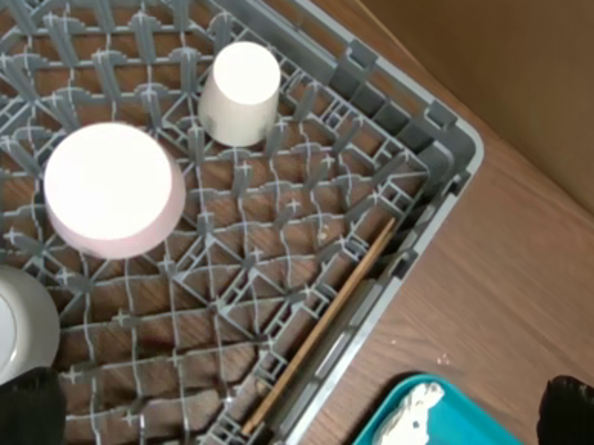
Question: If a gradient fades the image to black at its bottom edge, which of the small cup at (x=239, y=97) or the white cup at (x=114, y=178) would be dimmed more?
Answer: The white cup.

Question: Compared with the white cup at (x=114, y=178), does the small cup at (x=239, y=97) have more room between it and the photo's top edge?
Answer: No.

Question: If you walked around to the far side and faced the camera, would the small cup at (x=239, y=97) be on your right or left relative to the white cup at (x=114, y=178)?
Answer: Left.

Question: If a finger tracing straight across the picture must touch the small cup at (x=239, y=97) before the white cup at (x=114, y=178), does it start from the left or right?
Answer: Right.

